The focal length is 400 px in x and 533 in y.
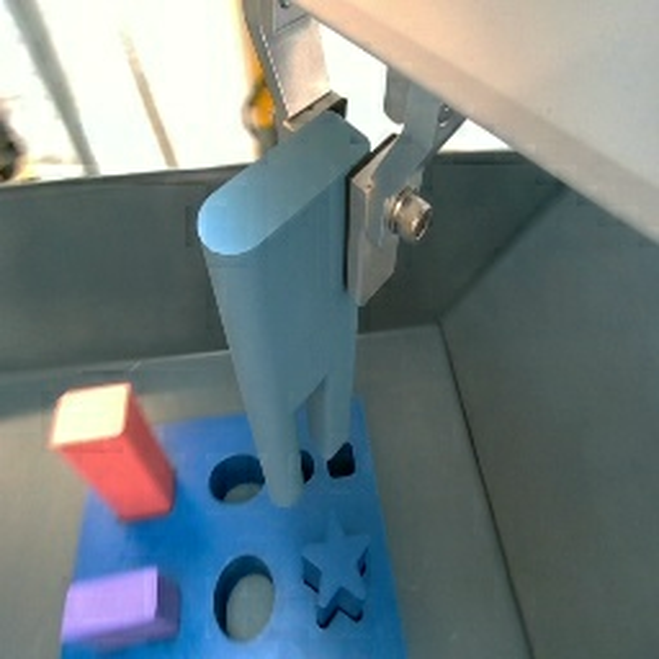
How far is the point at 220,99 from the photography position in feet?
1.269

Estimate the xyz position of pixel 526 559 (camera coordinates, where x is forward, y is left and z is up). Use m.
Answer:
(0.326, -0.168, -0.142)

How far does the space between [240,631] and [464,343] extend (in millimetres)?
292

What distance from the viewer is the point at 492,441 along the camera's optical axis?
37.2 centimetres

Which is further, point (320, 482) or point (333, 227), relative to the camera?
point (320, 482)

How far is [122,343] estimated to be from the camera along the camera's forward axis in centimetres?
41.3

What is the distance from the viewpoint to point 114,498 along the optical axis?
27.7 cm

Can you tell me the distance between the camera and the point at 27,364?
0.411 meters

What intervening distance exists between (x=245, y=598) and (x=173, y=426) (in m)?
0.120

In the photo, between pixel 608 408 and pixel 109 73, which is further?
pixel 109 73

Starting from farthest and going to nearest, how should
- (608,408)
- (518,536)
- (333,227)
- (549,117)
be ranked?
1. (518,536)
2. (608,408)
3. (333,227)
4. (549,117)

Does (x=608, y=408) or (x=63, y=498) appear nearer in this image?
(x=608, y=408)

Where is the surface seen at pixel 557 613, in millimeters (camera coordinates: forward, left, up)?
(301, -178, -162)

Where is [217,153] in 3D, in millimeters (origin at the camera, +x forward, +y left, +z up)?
(409, 107, 135)

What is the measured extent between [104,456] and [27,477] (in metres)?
0.195

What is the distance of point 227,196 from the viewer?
0.114m

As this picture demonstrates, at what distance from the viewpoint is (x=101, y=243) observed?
1.166 ft

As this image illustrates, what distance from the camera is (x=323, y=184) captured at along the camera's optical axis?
0.382 feet

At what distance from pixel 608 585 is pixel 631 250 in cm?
19.5

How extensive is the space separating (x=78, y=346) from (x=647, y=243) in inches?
20.49

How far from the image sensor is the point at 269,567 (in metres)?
0.291

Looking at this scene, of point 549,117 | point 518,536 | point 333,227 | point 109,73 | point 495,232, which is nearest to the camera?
point 549,117

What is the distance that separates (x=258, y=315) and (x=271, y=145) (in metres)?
0.307
